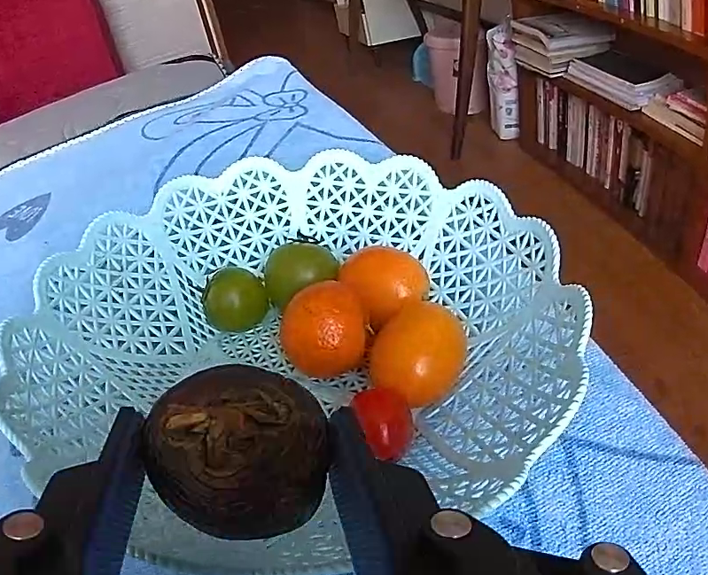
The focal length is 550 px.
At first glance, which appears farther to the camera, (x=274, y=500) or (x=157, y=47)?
(x=157, y=47)

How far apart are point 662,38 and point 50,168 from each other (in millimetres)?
1289

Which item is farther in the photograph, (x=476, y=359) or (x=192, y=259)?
(x=192, y=259)

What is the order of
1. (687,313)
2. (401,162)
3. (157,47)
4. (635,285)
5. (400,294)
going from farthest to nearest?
(157,47) > (635,285) > (687,313) > (401,162) > (400,294)

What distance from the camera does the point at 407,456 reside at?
0.187 meters

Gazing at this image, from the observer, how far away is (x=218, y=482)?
10.0 centimetres

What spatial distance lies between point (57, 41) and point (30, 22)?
0.635 ft

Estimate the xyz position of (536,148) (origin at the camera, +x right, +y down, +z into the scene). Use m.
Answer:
(0.655, -0.473, 1.798)

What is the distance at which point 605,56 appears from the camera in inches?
55.66

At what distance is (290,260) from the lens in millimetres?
243

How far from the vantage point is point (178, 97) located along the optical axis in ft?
5.429

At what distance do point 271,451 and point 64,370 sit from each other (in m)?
0.129

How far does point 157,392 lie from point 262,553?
121 mm

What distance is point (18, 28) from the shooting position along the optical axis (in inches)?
90.84

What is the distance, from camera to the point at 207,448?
0.101 m

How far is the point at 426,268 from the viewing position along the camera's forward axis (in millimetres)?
252

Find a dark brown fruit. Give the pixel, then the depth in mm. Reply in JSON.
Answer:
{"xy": [235, 453], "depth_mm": 101}

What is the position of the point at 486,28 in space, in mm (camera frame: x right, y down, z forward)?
(546, -960, 1869)
